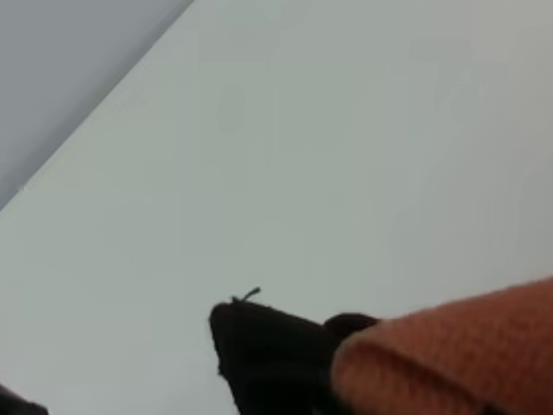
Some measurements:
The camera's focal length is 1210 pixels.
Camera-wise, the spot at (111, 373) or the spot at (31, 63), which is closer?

spot at (111, 373)

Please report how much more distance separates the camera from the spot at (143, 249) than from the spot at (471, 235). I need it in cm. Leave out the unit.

11.1

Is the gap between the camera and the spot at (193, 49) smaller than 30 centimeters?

no

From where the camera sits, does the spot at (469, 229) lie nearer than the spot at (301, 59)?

yes

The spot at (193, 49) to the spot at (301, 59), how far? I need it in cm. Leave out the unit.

9.4

